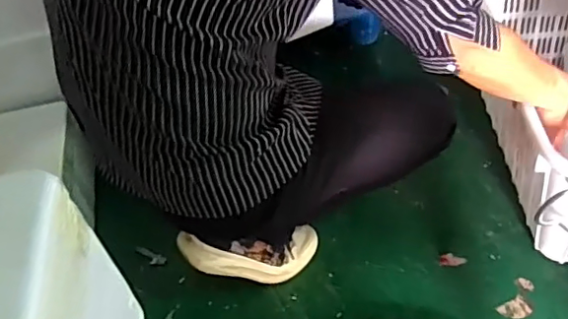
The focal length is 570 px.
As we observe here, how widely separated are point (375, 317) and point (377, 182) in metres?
0.241

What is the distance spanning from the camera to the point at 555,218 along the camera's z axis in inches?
33.73

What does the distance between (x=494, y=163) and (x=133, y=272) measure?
2.464ft

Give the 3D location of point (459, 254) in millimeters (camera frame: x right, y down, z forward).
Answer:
(333, 180, 1038)

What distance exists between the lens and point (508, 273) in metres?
0.999

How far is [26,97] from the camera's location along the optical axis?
4.244 ft

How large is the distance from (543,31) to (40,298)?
1.234 meters

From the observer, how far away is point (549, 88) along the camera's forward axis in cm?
85.0

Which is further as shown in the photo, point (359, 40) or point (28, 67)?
point (359, 40)

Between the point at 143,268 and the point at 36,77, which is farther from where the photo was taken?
the point at 36,77

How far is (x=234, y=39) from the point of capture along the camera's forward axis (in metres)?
0.687

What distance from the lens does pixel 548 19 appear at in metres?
1.218

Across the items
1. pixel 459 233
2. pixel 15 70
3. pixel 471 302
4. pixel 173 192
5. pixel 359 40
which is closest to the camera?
pixel 173 192

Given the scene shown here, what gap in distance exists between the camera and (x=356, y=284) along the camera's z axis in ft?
3.428

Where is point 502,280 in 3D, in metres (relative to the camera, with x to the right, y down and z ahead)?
(0.401, 0.221, 0.993)

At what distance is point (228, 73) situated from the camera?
2.341ft

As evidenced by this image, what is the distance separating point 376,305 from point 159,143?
0.487 metres

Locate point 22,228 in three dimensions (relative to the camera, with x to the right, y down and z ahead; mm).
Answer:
(-135, 37, 320)

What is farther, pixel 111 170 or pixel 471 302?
pixel 471 302

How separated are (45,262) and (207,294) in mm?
805

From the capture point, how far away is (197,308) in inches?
41.84

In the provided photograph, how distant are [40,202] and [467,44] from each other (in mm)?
586

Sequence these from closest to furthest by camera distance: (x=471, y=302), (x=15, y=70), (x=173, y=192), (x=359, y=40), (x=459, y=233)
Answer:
(x=173, y=192)
(x=471, y=302)
(x=459, y=233)
(x=15, y=70)
(x=359, y=40)
